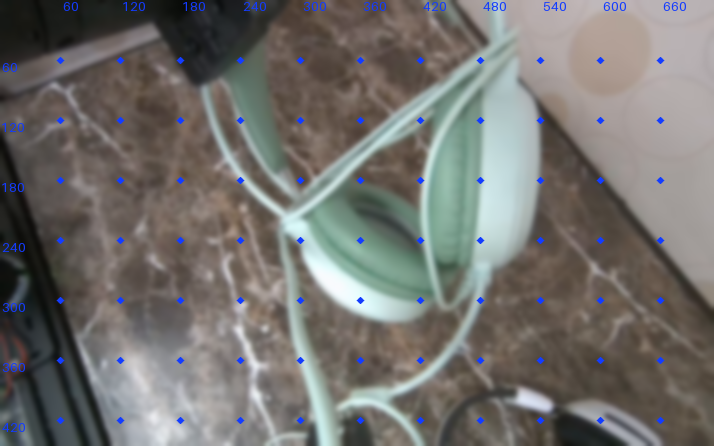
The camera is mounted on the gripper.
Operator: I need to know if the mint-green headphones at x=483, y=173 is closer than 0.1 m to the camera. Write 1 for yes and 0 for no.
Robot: 0
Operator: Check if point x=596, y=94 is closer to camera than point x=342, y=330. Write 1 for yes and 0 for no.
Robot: 0
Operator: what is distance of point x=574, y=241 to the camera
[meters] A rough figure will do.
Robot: 0.52 m.
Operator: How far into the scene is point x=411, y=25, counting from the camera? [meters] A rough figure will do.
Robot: 0.62 m.
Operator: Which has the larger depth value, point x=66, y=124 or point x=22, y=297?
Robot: Point x=66, y=124.
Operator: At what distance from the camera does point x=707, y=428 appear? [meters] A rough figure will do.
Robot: 0.46 m.
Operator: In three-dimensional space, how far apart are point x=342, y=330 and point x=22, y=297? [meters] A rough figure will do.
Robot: 0.37 m.
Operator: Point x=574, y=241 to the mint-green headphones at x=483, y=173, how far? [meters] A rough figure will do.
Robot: 0.41 m.
